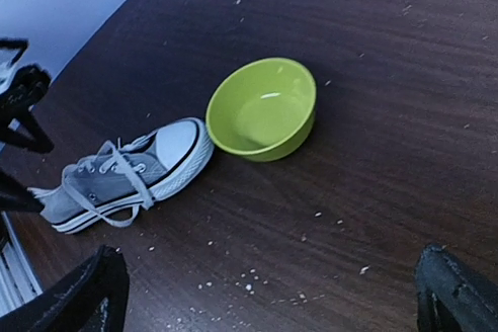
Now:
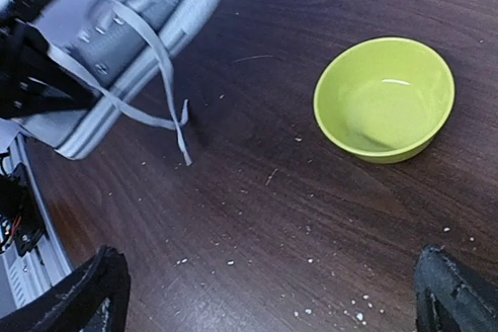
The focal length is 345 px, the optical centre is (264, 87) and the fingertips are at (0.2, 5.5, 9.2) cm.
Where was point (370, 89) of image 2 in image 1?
[254, 103]
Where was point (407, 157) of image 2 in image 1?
[283, 154]
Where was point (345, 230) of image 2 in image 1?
[236, 217]
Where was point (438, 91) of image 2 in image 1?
[304, 97]
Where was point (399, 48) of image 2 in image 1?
[276, 66]
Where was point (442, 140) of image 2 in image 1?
[317, 141]
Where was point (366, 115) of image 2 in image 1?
[250, 124]
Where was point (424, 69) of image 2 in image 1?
[294, 81]
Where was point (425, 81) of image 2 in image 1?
[295, 91]
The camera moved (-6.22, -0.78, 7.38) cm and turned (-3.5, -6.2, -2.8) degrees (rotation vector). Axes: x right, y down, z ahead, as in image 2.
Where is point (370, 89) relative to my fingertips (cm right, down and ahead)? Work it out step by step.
Match in image 1: (254, 103)
Lens distortion: small
Corrected for the turn = (254, 103) rotated by (3.5, 6.2, 2.8) degrees = (291, 82)
Parallax in x = 291 - 370 = -79 px
Pixels from centre = 291 - 264 = 27 px
Depth = (focal length · move right - pixels from centre · move ahead) / parallax = (345 · (-6.22) - 27 · 7.38) / (-79) = (-2145.9 - 199.26) / (-79) = -2345.16 / (-79) = 29.7 cm
Right of the camera ≈ 9.5 cm
Down from the camera ≈ 0.2 cm
Offset = (right, down, depth) - fingertips = (9.5, 0.2, 29.7) - (0.2, 5.5, 9.2) = (9.3, -5.3, 20.5) cm
Between the fingers? no
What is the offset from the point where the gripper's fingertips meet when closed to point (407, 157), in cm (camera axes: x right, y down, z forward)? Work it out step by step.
Match in image 1: (283, 154)
Lens distortion: too large to triangulate
Depth ≈ 24.2 cm
Right of the camera ≈ 10.9 cm
Down from the camera ≈ 5.3 cm
Offset = (right, down, depth) - fingertips = (10.9, 5.3, 24.2) - (0.2, 5.5, 9.2) = (10.7, -0.2, 15.0) cm
Between the fingers? no
